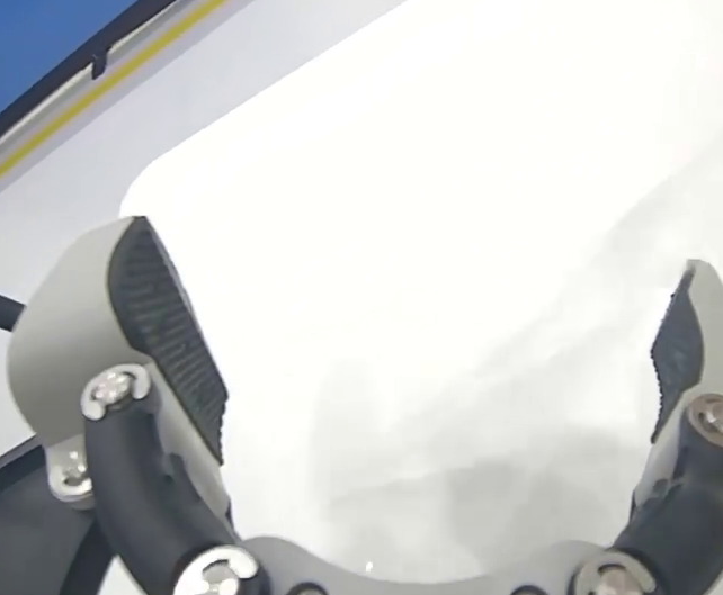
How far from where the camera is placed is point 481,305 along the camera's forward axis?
7.54 inches

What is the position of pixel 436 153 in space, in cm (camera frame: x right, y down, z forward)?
(3.3, -6.3, 22.8)

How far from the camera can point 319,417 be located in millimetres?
210

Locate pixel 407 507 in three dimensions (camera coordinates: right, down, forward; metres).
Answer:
(0.015, 0.067, 0.179)

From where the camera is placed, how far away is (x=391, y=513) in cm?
18.1

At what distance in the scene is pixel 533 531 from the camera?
15.8 cm

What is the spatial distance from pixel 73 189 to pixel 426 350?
1.990 meters

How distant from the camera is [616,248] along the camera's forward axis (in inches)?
6.79

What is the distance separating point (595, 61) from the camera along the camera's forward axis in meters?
0.202

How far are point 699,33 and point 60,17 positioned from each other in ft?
7.859

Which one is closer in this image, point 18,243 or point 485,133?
point 485,133

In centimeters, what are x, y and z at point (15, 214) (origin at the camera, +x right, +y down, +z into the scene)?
(-127.5, -30.6, 204.7)

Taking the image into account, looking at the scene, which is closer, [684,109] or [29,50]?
[684,109]

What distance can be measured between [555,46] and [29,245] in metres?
2.038

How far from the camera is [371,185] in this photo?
0.242 m

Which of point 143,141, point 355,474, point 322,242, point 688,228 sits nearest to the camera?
point 688,228

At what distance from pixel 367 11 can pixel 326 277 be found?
139.0 centimetres

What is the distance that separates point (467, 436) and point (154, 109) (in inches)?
75.26

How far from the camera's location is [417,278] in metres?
0.210

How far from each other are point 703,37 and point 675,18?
0.016 metres

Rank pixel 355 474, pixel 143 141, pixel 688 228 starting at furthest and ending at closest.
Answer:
1. pixel 143 141
2. pixel 355 474
3. pixel 688 228

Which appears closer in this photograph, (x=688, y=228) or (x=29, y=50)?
(x=688, y=228)

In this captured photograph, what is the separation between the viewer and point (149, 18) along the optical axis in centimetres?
208.5
